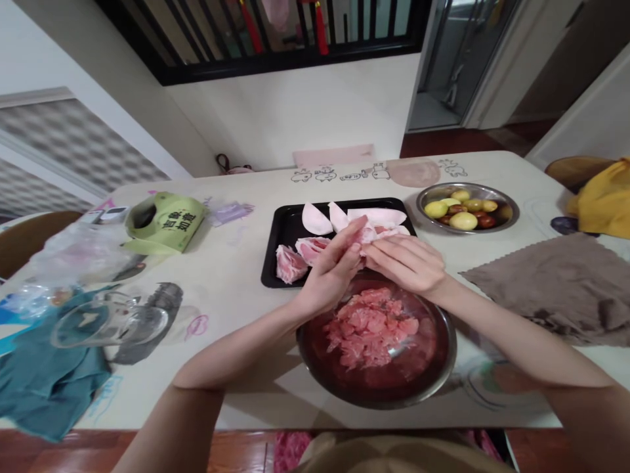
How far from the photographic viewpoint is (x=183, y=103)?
3.005 feet

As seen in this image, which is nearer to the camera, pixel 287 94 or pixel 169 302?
pixel 169 302

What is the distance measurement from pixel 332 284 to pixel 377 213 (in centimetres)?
31.1

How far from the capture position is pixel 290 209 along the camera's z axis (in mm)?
537

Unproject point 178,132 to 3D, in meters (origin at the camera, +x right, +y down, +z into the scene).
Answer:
(-0.665, -0.679, 1.080)

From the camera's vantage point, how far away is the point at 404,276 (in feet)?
0.682

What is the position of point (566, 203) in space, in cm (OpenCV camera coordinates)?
(61.1, -10.7, 44.2)

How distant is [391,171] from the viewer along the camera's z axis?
2.080 feet

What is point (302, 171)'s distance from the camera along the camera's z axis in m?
0.713

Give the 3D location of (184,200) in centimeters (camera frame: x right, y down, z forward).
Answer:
(-34.5, -12.8, 58.9)

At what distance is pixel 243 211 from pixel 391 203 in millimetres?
404

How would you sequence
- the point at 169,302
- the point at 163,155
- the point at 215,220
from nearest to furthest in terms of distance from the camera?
the point at 169,302 → the point at 215,220 → the point at 163,155

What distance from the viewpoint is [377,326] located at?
0.310 metres

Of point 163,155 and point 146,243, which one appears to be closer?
point 146,243

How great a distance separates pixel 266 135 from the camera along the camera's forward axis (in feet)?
3.508

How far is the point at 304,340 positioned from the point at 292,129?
3.771 feet

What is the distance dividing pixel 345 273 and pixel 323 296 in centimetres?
4.2

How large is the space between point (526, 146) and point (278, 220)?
2720 mm

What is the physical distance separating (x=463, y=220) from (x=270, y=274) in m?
0.413

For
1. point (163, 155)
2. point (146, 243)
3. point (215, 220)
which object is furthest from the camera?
point (163, 155)

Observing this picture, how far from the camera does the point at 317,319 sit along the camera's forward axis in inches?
13.94

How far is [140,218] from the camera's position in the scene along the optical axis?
0.561 m
